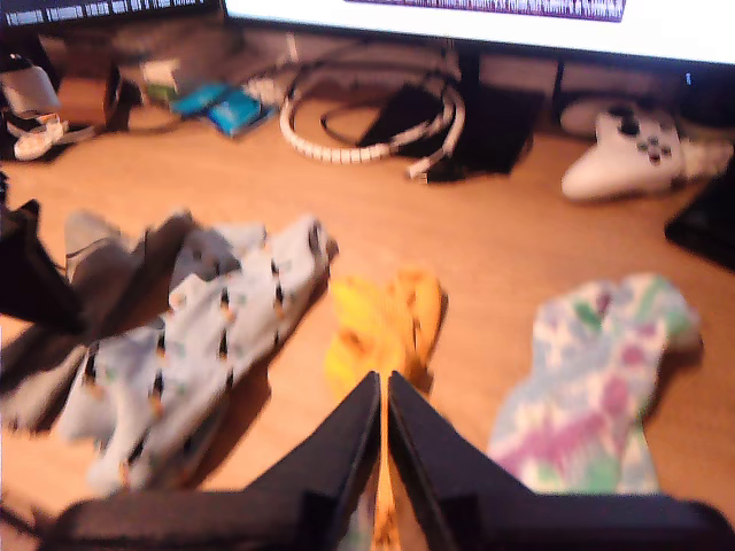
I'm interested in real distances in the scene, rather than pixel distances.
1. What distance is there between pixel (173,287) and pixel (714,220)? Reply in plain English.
The straight-line distance between pixel (173,287) and pixel (714,220) is 0.453 m.
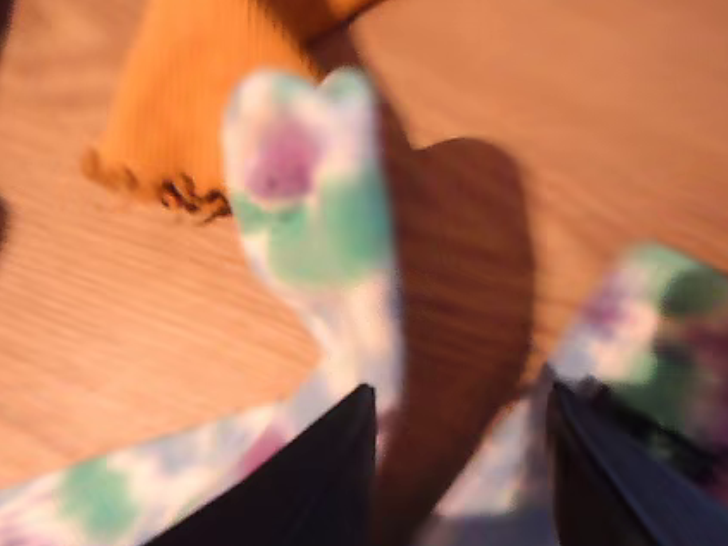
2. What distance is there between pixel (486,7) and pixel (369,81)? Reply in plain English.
The straight-line distance between pixel (486,7) and pixel (369,81) is 0.044 m.
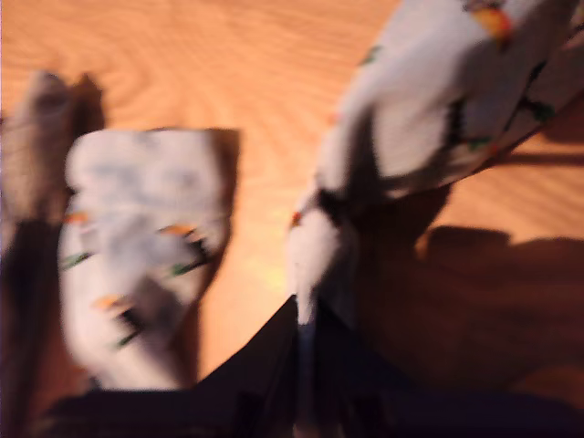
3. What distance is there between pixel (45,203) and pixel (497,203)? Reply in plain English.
The straight-line distance between pixel (45,203) and pixel (497,203) is 0.200 m.
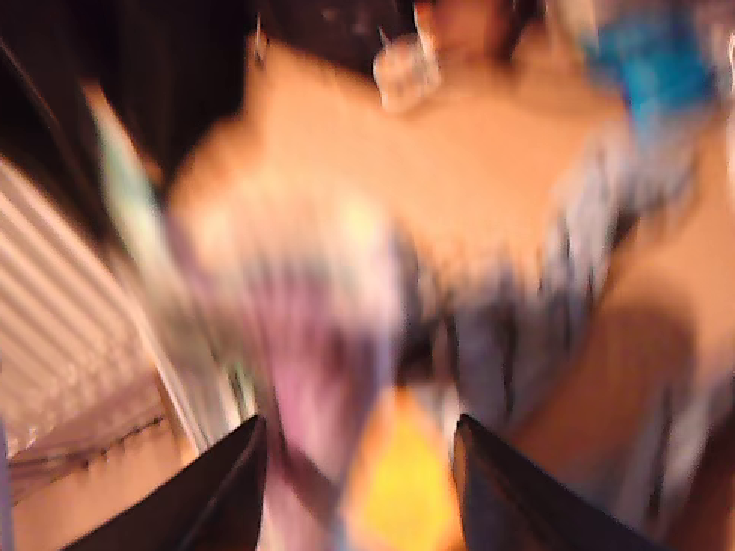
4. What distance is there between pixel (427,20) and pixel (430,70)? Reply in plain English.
The straight-line distance between pixel (427,20) and pixel (430,70) is 0.051 m.
